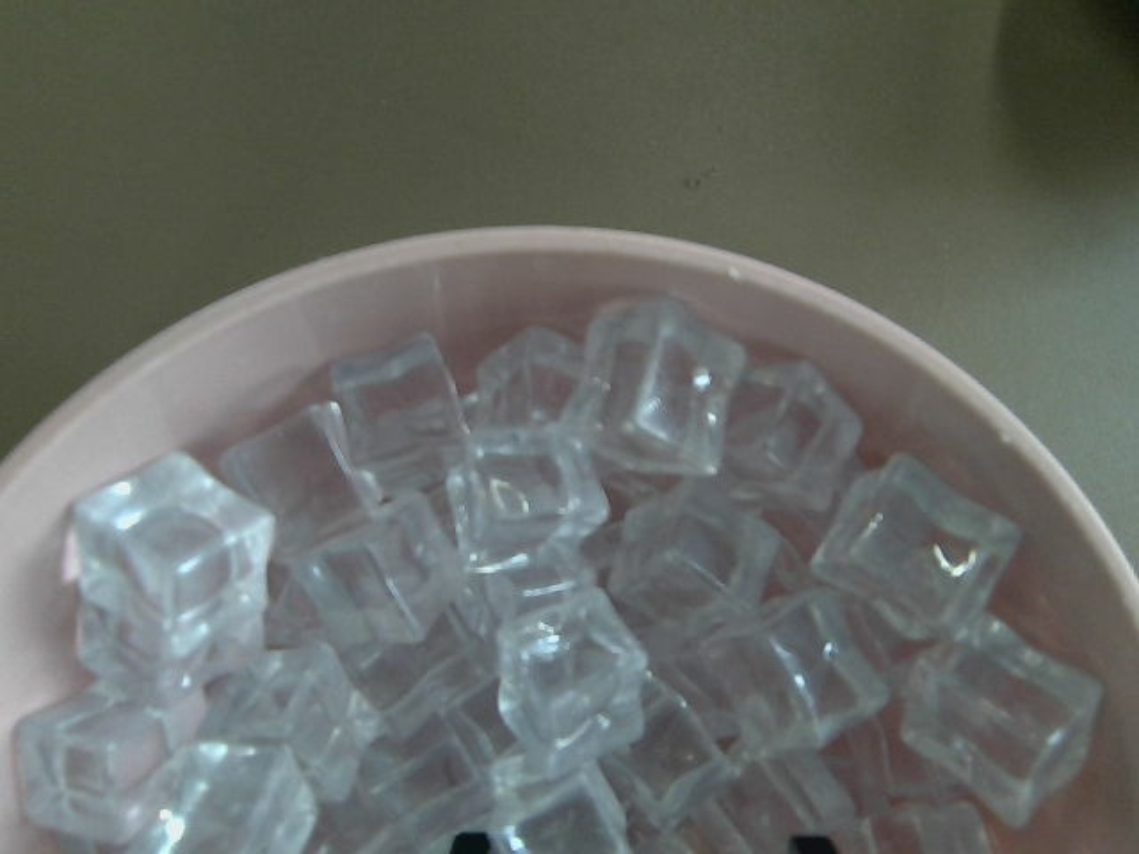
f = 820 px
| the ice_width (cm) | 3.0 |
| the ice depth value (cm) | 15.8 |
